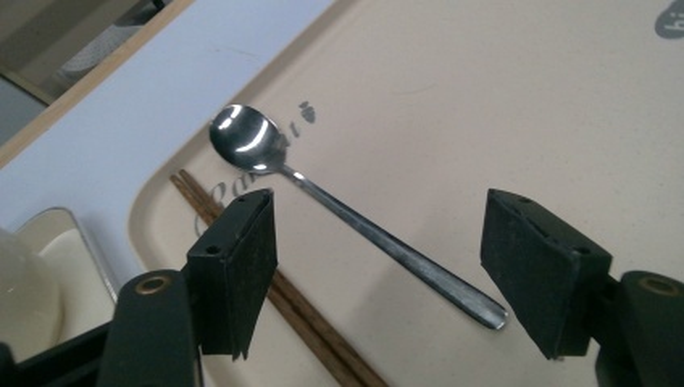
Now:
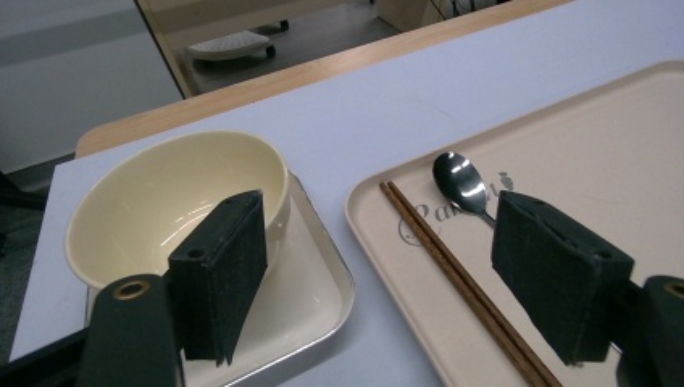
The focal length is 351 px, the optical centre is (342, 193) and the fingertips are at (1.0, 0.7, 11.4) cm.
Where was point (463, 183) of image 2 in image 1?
[239, 136]
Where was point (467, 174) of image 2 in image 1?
[239, 125]
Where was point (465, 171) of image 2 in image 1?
[236, 122]
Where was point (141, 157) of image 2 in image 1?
out of view
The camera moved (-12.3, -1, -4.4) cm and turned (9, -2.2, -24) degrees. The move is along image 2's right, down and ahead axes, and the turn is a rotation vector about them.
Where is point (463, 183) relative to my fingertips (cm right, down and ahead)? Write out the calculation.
Match in image 1: (239, 136)
Lens distortion: small
Without the rotation = (239, 136) rotated by (-9, 2.2, 24) degrees = (275, 157)
Parallax in x = 275 − 463 = -188 px
Pixels from centre = 275 − 342 = -67 px
Depth = (focal length × move right − pixels from centre × move ahead) ÷ parallax = (351 × (-12.3) − (-67) × (-4.4)) ÷ (-188) = (-4317.3 − 294.8) ÷ (-188) = -4612.1 ÷ (-188) = 24.5 cm
Right of the camera = (x − centre x) × depth ÷ focal length = (463 − 342) × 24.5 ÷ 351 = 8.4 cm
Down from the camera = (y − centre y) × depth ÷ focal length = (183 − 193) × 24.5 ÷ 351 = -0.7 cm
Offset = (right, down, depth) − fingertips = (8.4, -0.7, 24.5) − (1.0, 0.7, 11.4) = (7.4, -1.4, 13.1) cm
If I closed now, would that point be between the fingertips? no
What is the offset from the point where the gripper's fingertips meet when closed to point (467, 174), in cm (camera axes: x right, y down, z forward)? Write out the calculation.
Match in image 1: (239, 125)
Lens distortion: small
Without the rotation = (239, 125) rotated by (-9, 2.2, 24) degrees = (280, 148)
Parallax in x = 280 − 467 = -187 px
Pixels from centre = 280 − 342 = -62 px
Depth = (focal length × move right − pixels from centre × move ahead) ÷ parallax = (351 × (-12.3) − (-62) × (-4.4)) ÷ (-187) = (-4317.3 − 272.8) ÷ (-187) = -4590.1 ÷ (-187) = 24.5 cm
Right of the camera = (x − centre x) × depth ÷ focal length = (467 − 342) × 24.5 ÷ 351 = 8.7 cm
Down from the camera = (y − centre y) × depth ÷ focal length = (174 − 193) × 24.5 ÷ 351 = -1.3 cm
Offset = (right, down, depth) − fingertips = (8.7, -1.3, 24.5) − (1.0, 0.7, 11.4) = (7.7, -2.0, 13.1) cm
If I closed now, would that point be between the fingertips? no
